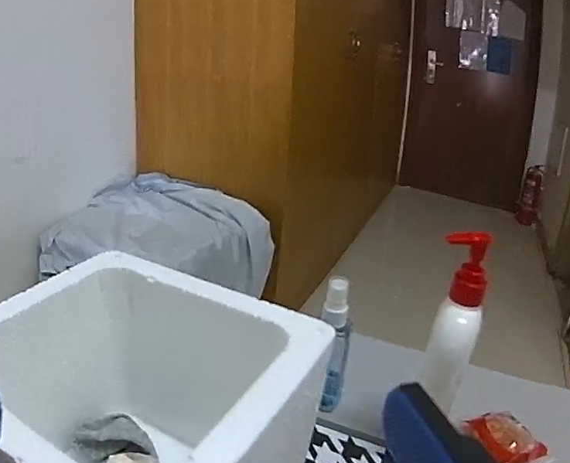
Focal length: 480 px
Measured in 3D, the distance from the point at (x=527, y=259) to the point at (x=134, y=214) is 2.43m.
The point at (x=131, y=372) appears at a camera distance of 0.34m.
The camera depth at the point at (x=167, y=143) is 1.60m.
The point at (x=88, y=117) and the point at (x=181, y=110) sit about 0.31m from each other.
